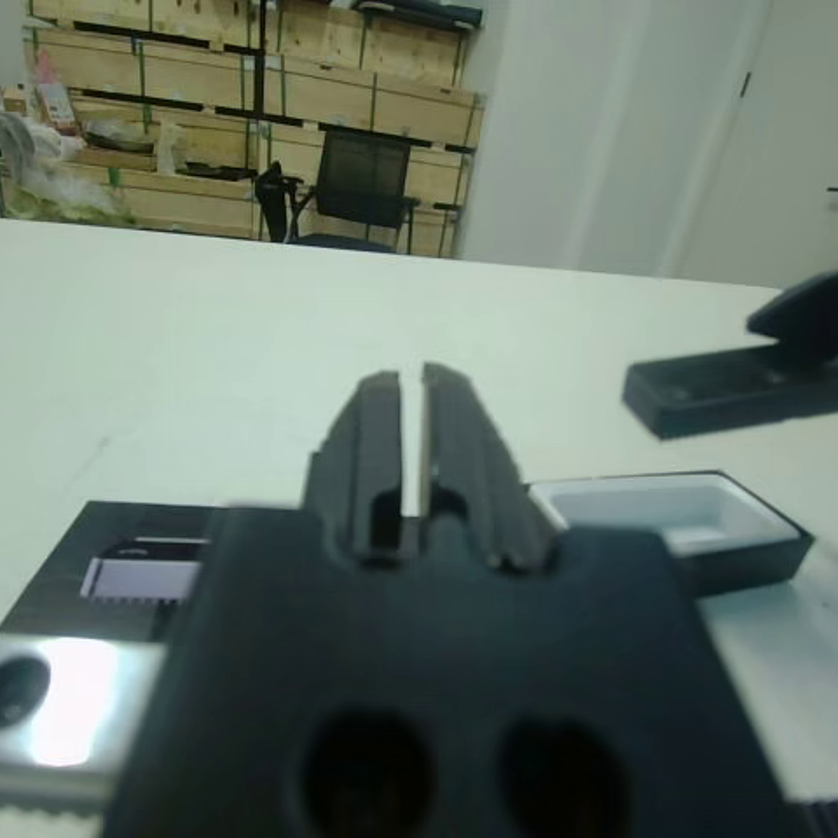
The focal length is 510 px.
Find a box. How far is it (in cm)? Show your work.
Position in the image: (730, 542)
Edge pixels: (595, 478), (793, 575)
Apparent size = sqrt((793 - 595)^2 + (575 - 478)^2) = 220 px
Real size ≈ 8.2 cm
Distance from the camera = focal length * real size / apparent size = 510 * 8.2 / 220 = 19.0 cm
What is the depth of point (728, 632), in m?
0.173
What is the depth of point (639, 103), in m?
2.211
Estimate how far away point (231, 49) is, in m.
2.112
